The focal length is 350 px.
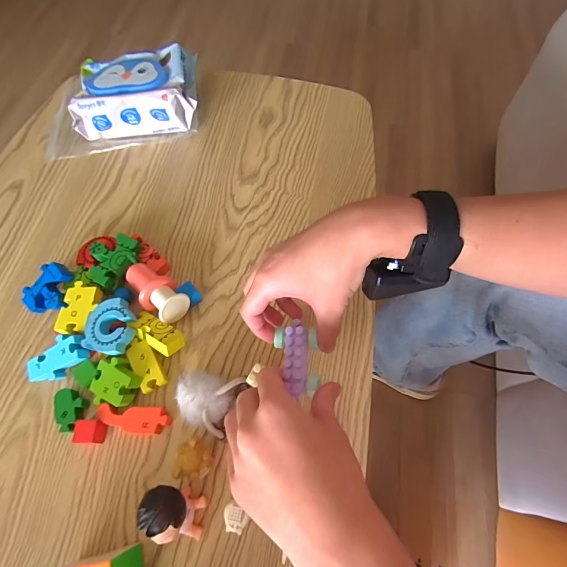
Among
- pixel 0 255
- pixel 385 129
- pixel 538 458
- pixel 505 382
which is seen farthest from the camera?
pixel 385 129

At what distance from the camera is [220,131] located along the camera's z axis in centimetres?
52.3

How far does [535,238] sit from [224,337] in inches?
11.46

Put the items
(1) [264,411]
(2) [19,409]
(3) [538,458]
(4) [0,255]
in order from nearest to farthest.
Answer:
(1) [264,411] → (2) [19,409] → (4) [0,255] → (3) [538,458]

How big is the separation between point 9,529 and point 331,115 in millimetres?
610

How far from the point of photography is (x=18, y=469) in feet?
1.10

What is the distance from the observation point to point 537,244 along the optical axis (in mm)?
241

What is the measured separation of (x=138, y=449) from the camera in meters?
0.34

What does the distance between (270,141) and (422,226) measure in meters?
0.33

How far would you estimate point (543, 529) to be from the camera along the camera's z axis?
48.2 centimetres

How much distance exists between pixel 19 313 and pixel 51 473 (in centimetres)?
18.4

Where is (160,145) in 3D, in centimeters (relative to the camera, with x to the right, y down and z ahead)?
(-18.0, -20.2, 51.6)

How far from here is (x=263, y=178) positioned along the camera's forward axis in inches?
18.88

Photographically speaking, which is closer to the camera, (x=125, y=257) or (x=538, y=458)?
(x=125, y=257)

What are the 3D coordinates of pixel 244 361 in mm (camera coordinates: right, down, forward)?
(-41, 82, 373)

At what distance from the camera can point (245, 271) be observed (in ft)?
1.37

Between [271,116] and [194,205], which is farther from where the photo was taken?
[271,116]

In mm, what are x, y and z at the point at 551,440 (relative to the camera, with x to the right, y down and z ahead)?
(374, 220, 493)

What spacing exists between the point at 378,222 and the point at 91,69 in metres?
0.50

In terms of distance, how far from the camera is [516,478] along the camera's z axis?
0.57 m

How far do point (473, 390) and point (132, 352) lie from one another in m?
0.71

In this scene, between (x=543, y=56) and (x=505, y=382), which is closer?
(x=505, y=382)

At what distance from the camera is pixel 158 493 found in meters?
0.28
